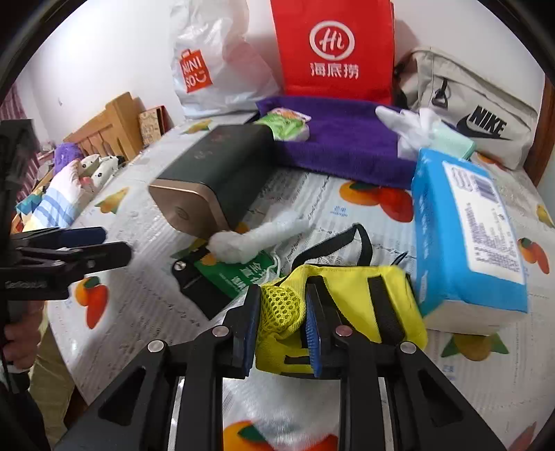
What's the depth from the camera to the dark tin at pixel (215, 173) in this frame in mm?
157

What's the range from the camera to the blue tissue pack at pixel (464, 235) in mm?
98

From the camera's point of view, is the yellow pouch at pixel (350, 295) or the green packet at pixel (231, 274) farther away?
green packet

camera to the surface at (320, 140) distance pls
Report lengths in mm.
282

